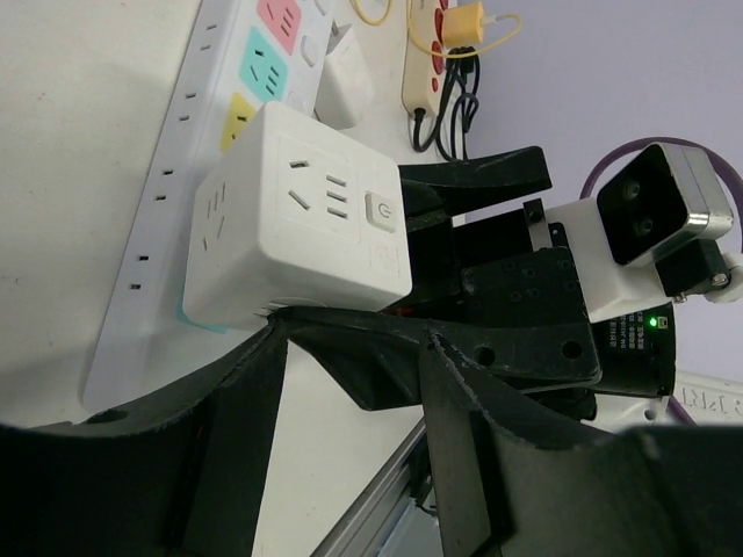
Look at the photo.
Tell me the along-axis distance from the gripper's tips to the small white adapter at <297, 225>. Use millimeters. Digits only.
16
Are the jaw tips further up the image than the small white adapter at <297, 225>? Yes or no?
no
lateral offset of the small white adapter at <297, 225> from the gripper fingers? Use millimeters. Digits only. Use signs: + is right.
-15
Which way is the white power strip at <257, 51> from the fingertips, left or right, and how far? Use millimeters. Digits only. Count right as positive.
-57
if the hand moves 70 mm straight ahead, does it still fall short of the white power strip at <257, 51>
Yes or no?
yes
